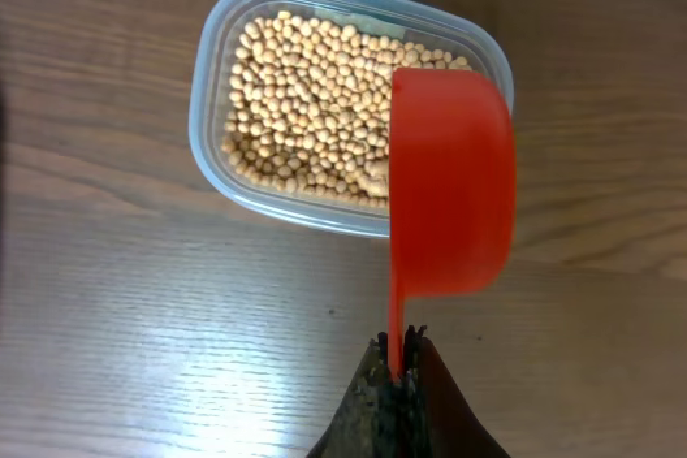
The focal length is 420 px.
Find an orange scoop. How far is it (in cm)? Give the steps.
Location: (450, 132)
Opposite edges: (390, 224), (511, 225)
Size in the image = √((511 - 390)² + (225 - 224)²) = 121 px
Physical size ≈ 2.7 cm
Depth = focal length · physical size / size in the image = 420 · 2.7 / 121 = 9.4 cm
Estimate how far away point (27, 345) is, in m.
0.28
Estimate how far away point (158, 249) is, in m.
0.28
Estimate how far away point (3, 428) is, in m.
0.28
